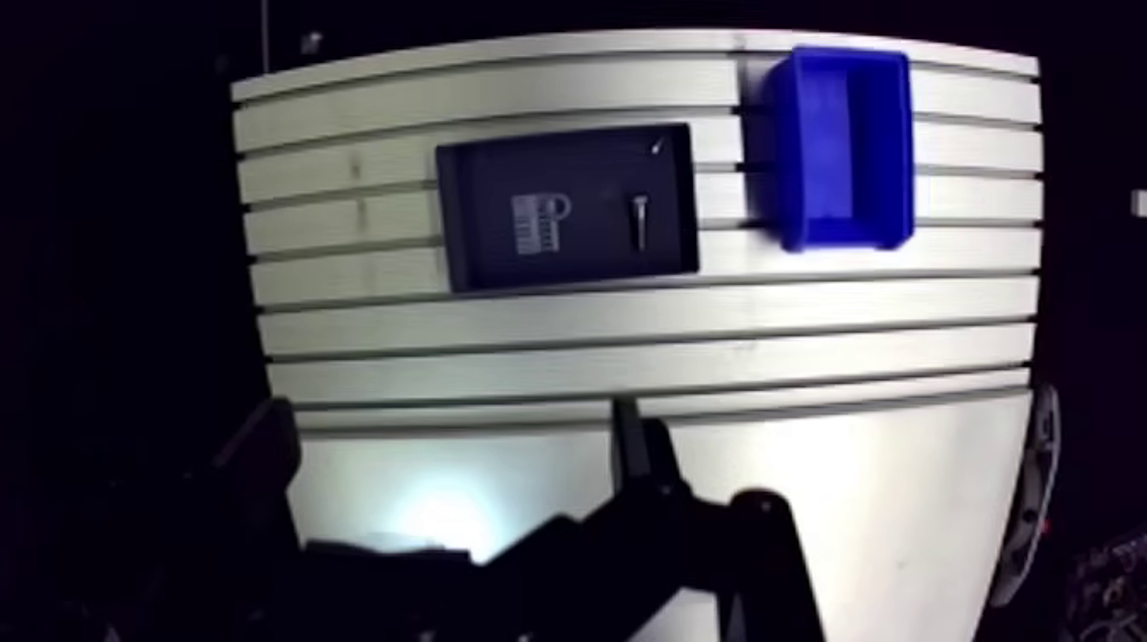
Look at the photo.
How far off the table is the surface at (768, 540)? Its height is 46.8 cm.
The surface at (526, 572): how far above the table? It's 48.1 cm up.
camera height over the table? It's 56.5 cm up.
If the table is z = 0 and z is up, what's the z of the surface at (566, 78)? It's 0.0 cm up.
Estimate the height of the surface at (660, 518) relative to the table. Its height is 46.1 cm.
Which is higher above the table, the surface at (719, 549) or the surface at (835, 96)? It's the surface at (719, 549).
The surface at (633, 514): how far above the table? Its height is 46.1 cm.
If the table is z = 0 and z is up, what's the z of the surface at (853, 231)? It's 2.2 cm up.
